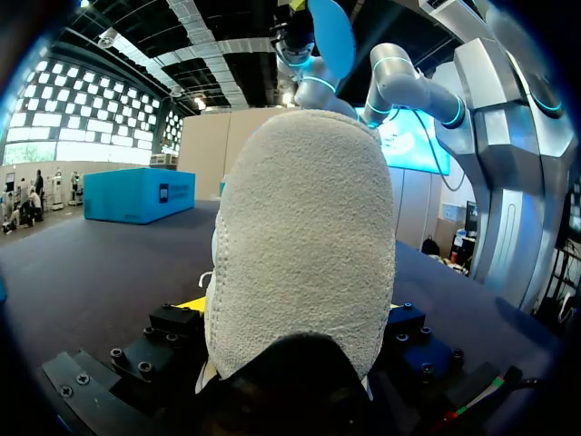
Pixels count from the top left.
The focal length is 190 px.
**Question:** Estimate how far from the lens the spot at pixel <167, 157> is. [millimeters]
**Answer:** 3485

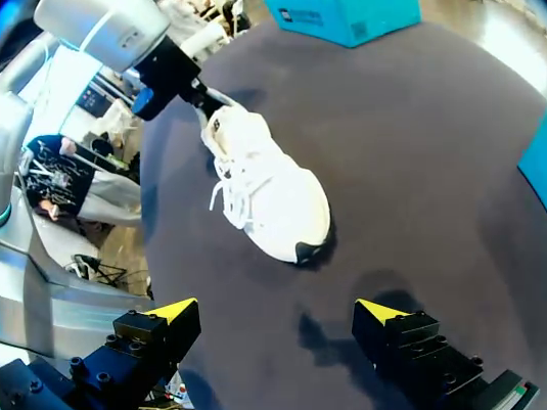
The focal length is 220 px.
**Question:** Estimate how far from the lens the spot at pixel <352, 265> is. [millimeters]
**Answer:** 227

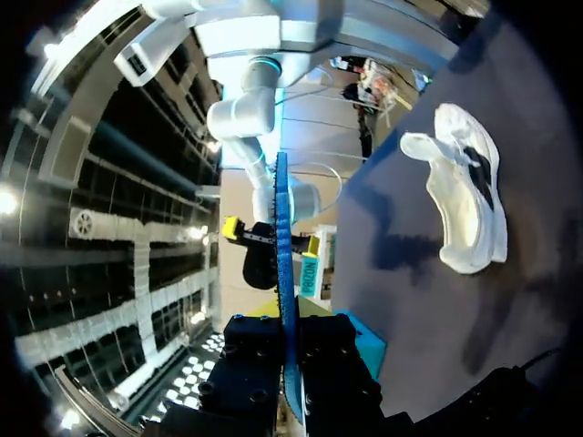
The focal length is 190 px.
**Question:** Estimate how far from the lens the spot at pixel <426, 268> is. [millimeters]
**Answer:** 340

